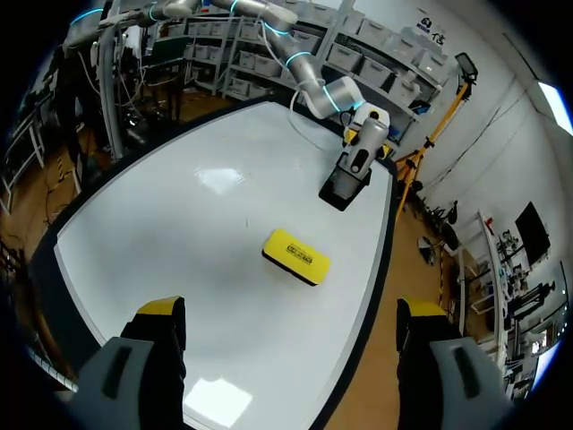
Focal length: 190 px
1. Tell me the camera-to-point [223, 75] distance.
2.005 m
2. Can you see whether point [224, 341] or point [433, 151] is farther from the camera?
Point [433, 151]
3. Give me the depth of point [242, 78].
1.997 m
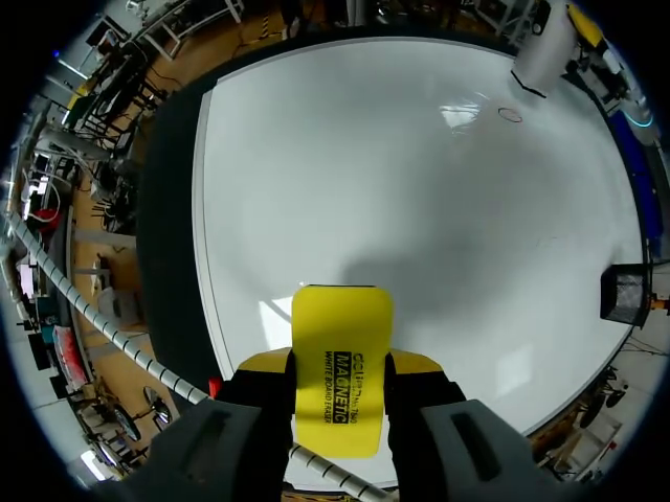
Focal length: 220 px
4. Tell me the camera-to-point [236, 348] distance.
0.181 m
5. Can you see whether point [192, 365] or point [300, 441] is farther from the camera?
Point [192, 365]
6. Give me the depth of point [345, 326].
0.094 m
